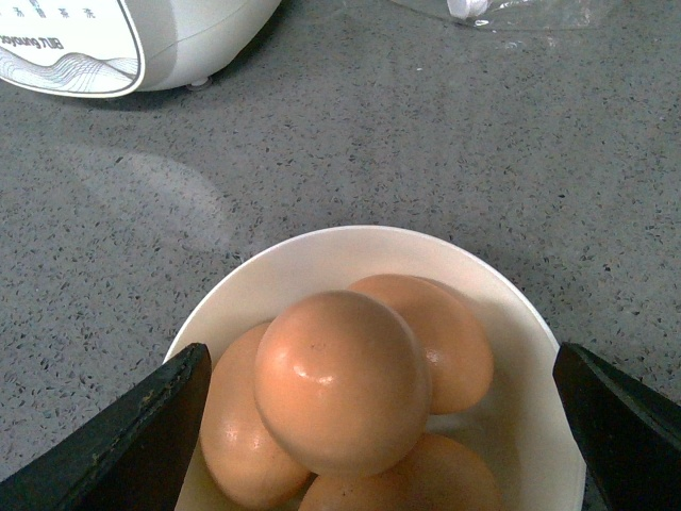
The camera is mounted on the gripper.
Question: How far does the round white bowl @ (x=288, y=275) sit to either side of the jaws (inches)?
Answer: Around 1.0 in to the left.

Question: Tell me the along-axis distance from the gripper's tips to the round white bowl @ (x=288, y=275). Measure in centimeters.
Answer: About 4.9 cm, forward only.

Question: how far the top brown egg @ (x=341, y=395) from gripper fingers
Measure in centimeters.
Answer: 1.8 cm, roughly.

